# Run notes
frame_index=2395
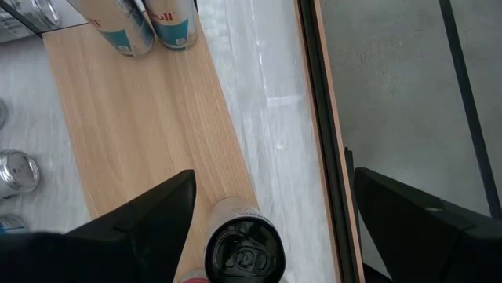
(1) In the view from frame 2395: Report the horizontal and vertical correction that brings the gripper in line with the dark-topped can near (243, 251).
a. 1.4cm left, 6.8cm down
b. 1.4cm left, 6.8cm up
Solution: a
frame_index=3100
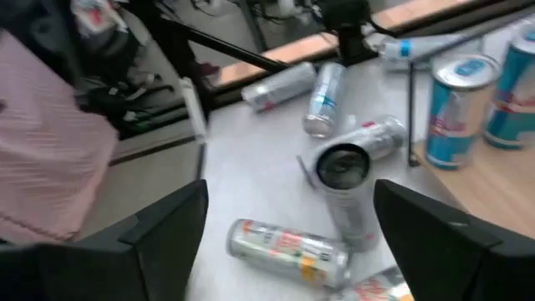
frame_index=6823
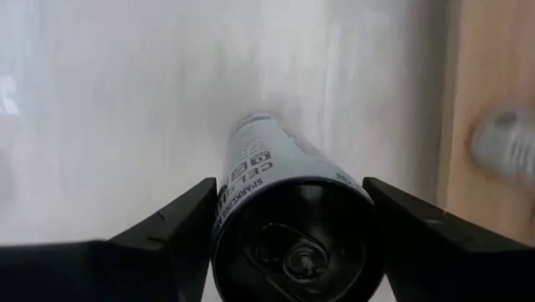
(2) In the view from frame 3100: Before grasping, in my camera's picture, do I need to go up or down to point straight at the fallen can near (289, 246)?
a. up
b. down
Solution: b
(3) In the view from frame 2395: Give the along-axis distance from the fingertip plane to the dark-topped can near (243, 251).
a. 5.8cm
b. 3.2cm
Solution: b
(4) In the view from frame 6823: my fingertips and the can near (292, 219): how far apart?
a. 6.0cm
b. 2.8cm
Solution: b
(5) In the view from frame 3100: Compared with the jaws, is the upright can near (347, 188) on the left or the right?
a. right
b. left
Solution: a
